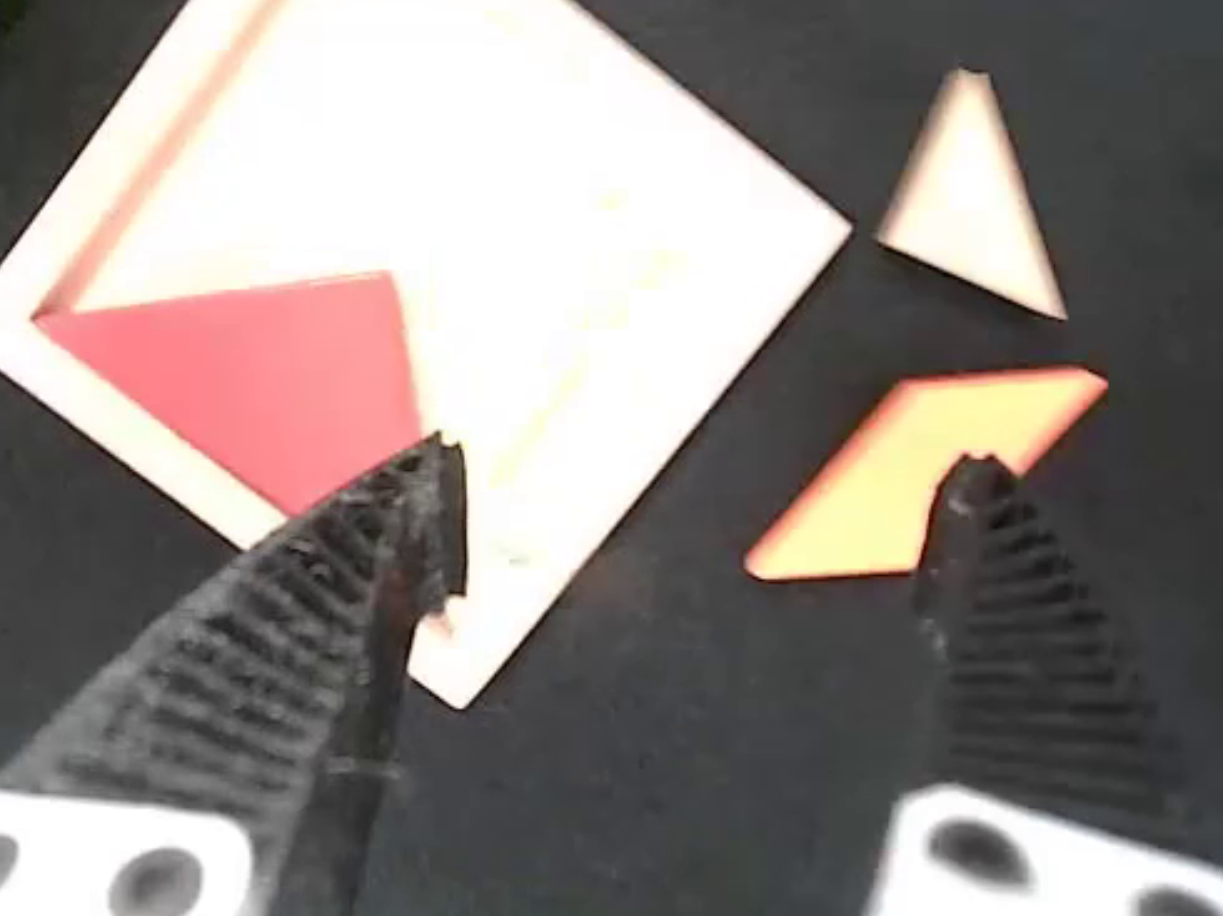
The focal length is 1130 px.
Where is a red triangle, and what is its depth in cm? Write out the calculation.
Pixel: (250, 378)
Endpoints: (220, 293), (241, 482)
Size in the image = √((241 - 220)² + (482 - 293)²) = 190 px
Physical size ≈ 3.8 cm
Distance from the camera = focal length · physical size / size in the image = 1130 · 3.8 / 190 = 22.6 cm
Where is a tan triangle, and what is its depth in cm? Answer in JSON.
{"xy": [972, 198], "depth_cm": 22.2}
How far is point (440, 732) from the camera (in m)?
0.237
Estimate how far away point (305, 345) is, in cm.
22.1
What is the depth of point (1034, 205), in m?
0.225
